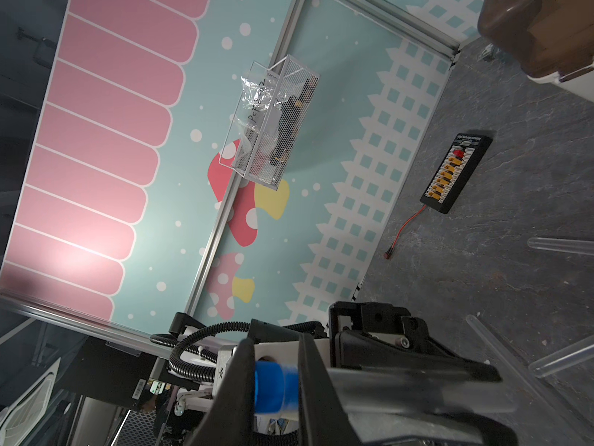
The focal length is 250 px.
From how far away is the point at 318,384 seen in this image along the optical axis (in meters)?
0.072

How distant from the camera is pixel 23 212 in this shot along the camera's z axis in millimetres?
590

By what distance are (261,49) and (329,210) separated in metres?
0.439

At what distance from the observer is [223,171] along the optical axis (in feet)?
2.177

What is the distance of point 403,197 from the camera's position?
2.152ft

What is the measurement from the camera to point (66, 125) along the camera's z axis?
575mm

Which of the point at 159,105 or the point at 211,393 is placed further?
the point at 211,393

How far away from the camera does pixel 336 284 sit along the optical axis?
783 mm

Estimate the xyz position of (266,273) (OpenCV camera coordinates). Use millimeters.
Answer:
(-95, 139, 738)

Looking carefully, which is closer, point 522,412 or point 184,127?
point 522,412

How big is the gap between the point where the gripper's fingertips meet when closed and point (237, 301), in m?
0.686

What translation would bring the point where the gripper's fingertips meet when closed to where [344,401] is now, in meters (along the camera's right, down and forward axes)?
(0.028, 0.021, 0.012)

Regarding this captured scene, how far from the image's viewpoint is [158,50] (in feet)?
1.918

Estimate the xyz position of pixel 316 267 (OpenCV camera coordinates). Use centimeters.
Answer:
(5.3, 12.3, 76.2)

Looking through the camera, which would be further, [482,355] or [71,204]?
[71,204]

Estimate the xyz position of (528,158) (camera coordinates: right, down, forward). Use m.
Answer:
(0.342, -0.090, 0.403)

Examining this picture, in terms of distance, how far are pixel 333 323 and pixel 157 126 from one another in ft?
2.135

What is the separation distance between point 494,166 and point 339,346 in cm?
44.6

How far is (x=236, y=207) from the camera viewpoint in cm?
68.8

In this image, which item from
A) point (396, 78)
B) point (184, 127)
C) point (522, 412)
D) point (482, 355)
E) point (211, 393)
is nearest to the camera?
point (522, 412)

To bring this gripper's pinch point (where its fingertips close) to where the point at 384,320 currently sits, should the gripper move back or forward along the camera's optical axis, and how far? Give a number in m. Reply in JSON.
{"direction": "forward", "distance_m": 0.099}

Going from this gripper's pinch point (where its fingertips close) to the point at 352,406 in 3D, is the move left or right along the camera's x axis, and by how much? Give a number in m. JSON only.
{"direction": "right", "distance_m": 0.031}

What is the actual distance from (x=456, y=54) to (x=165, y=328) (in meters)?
1.041

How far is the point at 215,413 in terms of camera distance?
0.061 meters

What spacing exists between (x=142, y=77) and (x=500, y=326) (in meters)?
0.844

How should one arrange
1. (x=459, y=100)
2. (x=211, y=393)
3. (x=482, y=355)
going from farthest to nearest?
(x=211, y=393) → (x=459, y=100) → (x=482, y=355)

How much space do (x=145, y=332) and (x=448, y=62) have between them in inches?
44.21
